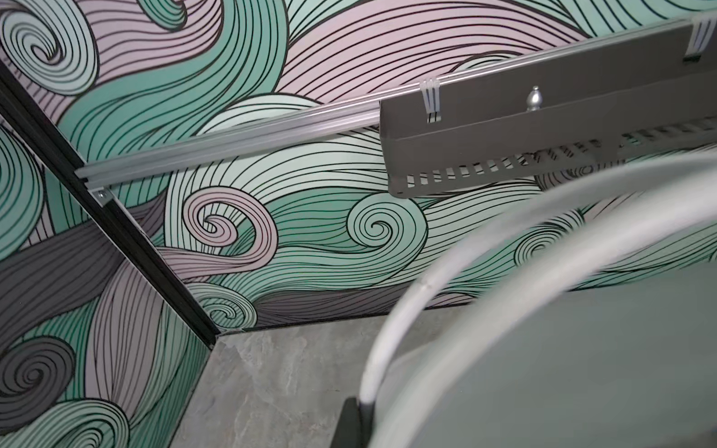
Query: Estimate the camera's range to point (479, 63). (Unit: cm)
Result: Somewhere near 38.7 centimetres.
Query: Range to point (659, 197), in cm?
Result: About 4.7 centimetres from the camera.
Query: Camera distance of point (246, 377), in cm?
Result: Around 59.1 centimetres.
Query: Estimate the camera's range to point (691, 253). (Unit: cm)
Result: About 51.5 centimetres.
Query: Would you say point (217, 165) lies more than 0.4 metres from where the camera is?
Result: Yes.
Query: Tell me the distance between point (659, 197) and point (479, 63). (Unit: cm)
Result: Looks like 40.0 centimetres.
